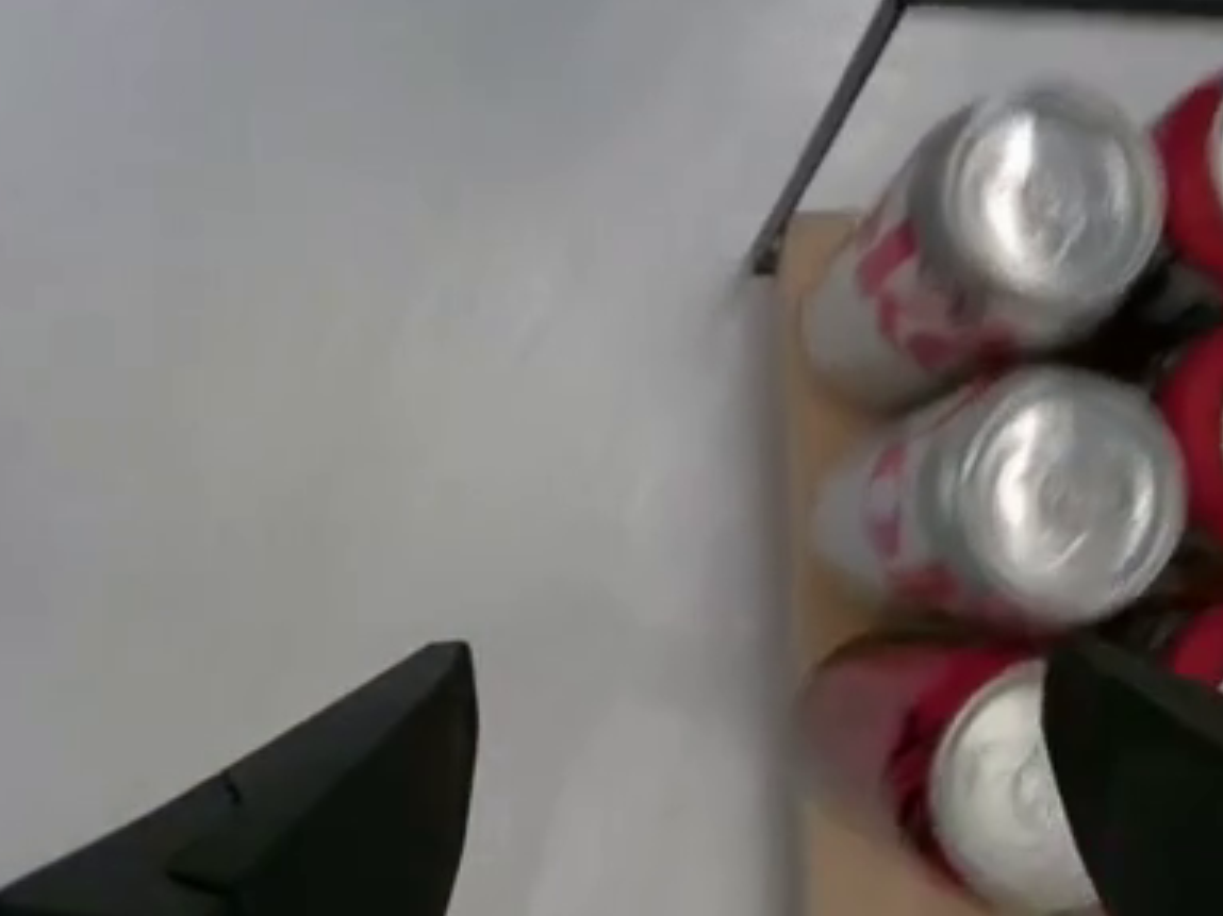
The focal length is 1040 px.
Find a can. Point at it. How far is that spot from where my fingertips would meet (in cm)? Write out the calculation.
Where the fingertips would meet: pixel (763, 713), depth ~ 10.9 cm
Can: pixel (994, 256), depth ~ 24.8 cm
Ahead = object depth - fingertip depth = 24.8 - 10.9 = 13.9 cm
Right of the fingertips ~ 6.9 cm
Down from the fingertips ~ -8.5 cm
Total distance = sqrt(ahead**2 + right**2 + down**2) = sqrt(13.9**2 + 6.9**2 + (-8.5)**2) = 17.7 cm
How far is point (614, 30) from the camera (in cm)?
42.0
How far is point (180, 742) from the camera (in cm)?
37.9
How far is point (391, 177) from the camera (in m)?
0.41
